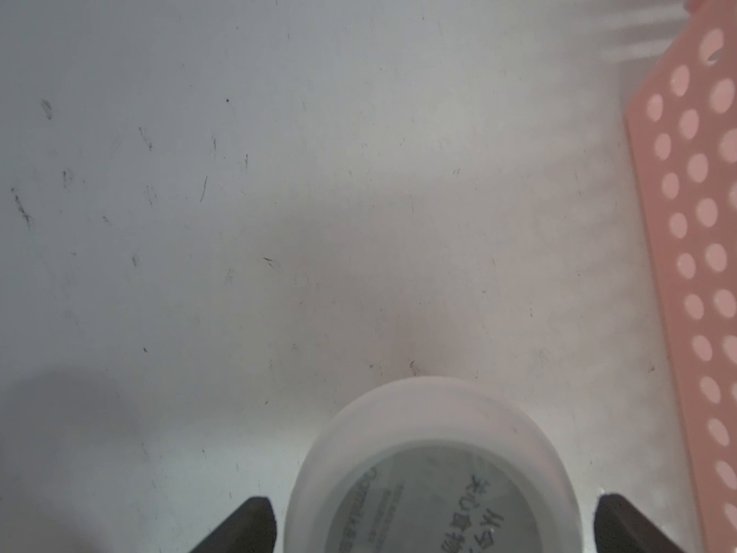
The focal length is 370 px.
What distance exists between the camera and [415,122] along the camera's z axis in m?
0.17

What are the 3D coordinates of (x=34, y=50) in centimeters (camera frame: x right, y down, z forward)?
(-15.1, -9.6, 19.5)

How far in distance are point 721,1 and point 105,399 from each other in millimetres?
261

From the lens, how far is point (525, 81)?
166 mm

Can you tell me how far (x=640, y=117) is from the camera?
5.79 inches

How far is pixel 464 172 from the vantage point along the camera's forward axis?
164mm

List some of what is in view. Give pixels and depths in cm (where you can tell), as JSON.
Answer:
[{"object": "upright yogurt cup", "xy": [428, 456]}, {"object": "table", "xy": [203, 231], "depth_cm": 17.5}]

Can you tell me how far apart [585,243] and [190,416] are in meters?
0.19

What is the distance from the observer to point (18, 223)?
18.5cm

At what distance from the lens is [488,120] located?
166 millimetres

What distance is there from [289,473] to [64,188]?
6.14 inches

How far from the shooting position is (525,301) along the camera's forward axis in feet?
0.50

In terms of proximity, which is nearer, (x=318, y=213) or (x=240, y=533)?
(x=240, y=533)

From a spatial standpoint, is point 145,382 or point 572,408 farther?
point 145,382

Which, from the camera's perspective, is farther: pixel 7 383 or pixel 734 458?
pixel 7 383

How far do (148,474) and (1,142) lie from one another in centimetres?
15.4

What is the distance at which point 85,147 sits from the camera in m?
0.19

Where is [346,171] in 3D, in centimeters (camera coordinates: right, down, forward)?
(-0.8, -4.4, 17.1)
